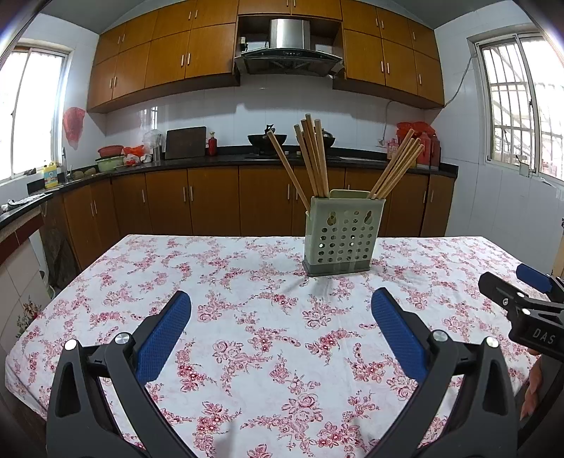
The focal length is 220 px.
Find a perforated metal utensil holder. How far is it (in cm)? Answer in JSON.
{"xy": [341, 223], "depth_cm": 35.0}
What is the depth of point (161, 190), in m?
1.459
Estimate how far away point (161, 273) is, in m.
0.362
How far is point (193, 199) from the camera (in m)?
1.504
